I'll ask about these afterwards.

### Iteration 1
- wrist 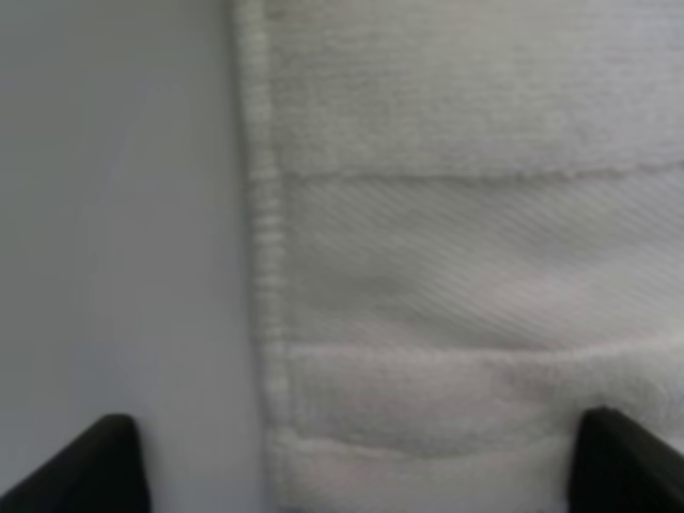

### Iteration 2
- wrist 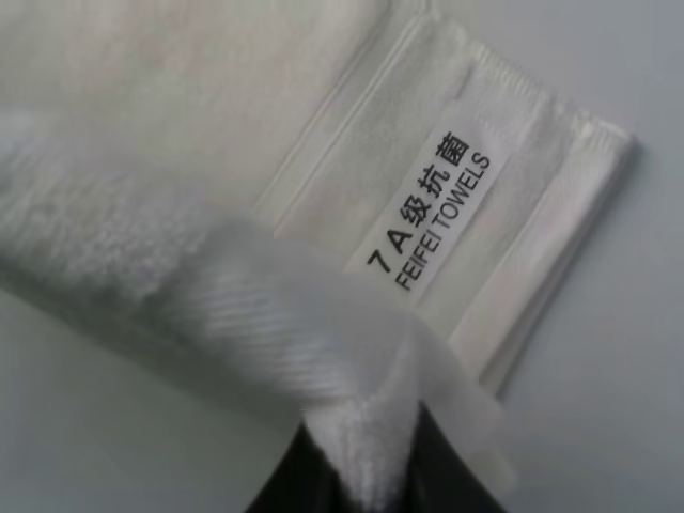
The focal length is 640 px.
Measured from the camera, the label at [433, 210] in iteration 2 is 0.240 meters away.
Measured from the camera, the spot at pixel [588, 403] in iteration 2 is 0.245 meters away.
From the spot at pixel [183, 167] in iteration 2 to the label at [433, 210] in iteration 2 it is 0.093 meters.
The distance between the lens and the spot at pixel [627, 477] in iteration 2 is 0.244 meters.
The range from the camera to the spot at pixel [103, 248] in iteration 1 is 0.105 meters.
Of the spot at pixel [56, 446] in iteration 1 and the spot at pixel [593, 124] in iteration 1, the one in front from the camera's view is the spot at pixel [593, 124] in iteration 1.
